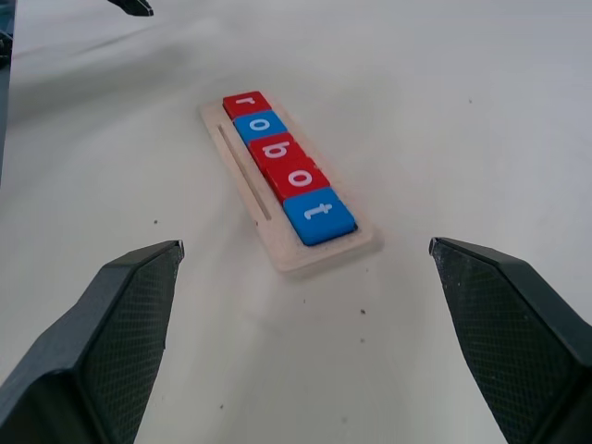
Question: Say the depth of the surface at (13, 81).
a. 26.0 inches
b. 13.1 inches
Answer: b. 13.1 inches

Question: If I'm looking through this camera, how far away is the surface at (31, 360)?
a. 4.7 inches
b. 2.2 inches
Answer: b. 2.2 inches

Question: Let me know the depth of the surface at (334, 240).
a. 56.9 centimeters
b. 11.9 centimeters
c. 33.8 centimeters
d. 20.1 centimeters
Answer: d. 20.1 centimeters

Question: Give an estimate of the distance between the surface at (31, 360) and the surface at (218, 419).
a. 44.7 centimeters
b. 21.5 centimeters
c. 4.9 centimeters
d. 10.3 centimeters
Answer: d. 10.3 centimeters

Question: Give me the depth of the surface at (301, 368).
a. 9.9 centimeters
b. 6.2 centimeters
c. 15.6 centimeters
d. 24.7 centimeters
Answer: c. 15.6 centimeters

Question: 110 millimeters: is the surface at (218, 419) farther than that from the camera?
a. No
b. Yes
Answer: b. Yes

